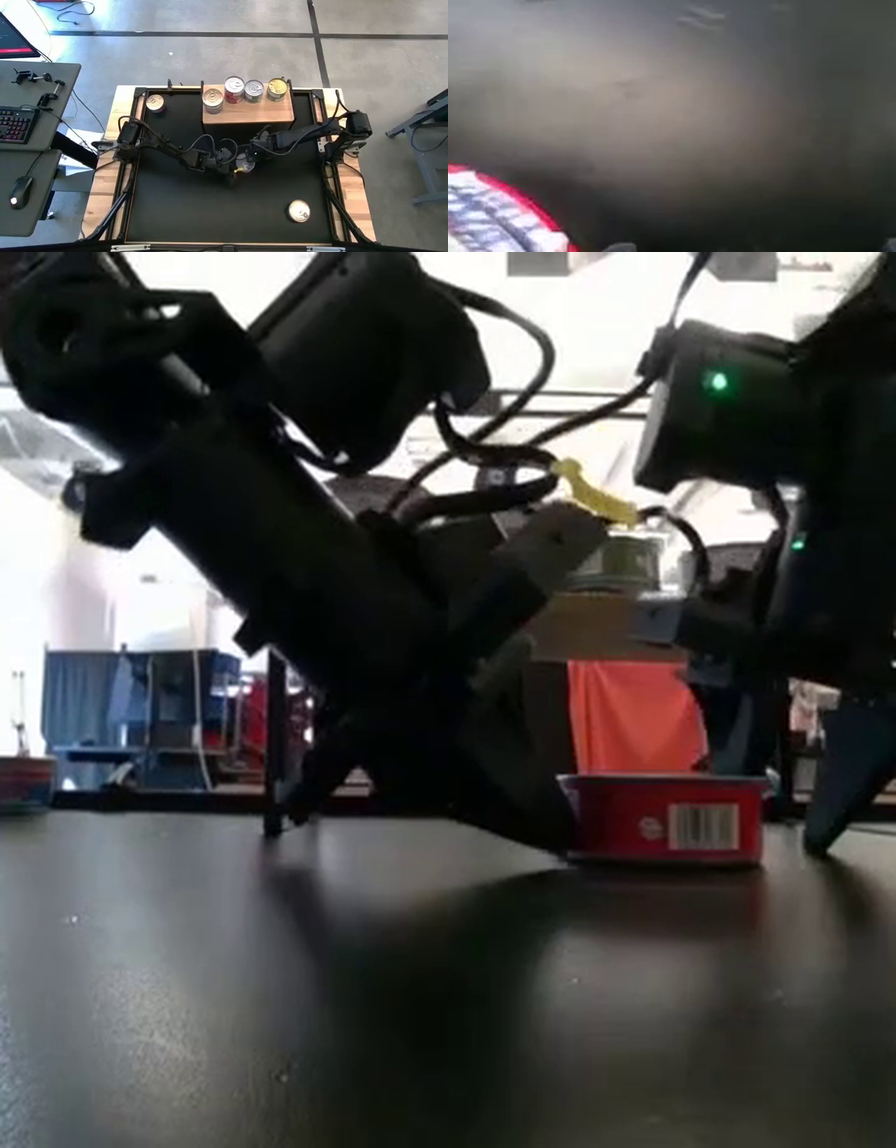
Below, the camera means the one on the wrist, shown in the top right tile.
Prompt: What's the camera's distance to pixel (x=573, y=135) in mm?
Response: 129 mm

Prompt: What's the camera's distance to pixel (x=610, y=242) in mm?
Response: 127 mm

Prompt: What's the camera's distance to pixel (x=886, y=47) in mm?
Response: 110 mm

Prompt: What's the camera's distance to pixel (x=498, y=142) in mm?
Response: 134 mm

Prompt: What's the camera's distance to pixel (x=709, y=7) in mm?
Response: 119 mm

Prompt: What's the camera's distance to pixel (x=491, y=217) in mm?
Response: 111 mm

Prompt: Determine the distance from pixel (x=573, y=135) to pixel (x=498, y=142). Give it in mm.
Response: 19 mm

Prompt: Estimate the camera's range to pixel (x=662, y=118). Give it in mm.
Response: 123 mm

